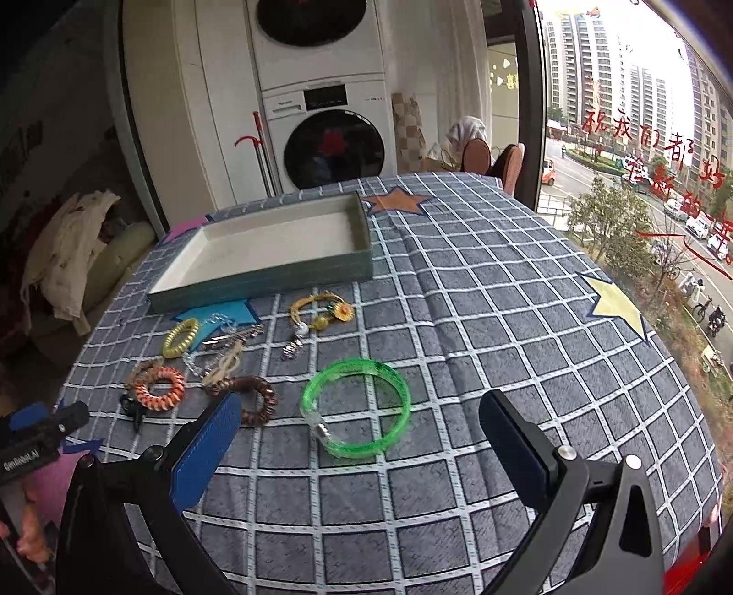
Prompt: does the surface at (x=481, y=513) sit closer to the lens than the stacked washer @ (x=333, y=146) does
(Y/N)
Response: Y

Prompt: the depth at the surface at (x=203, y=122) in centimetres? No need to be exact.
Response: 90 centimetres

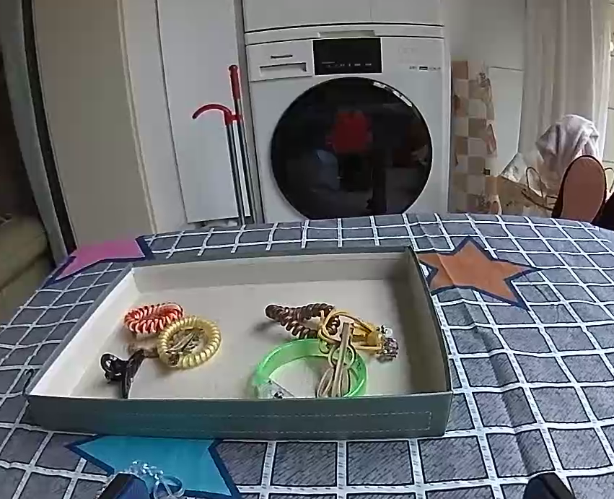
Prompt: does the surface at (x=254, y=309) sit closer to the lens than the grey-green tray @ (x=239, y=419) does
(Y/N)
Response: N

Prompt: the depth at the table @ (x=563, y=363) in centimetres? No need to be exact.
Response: 29 centimetres

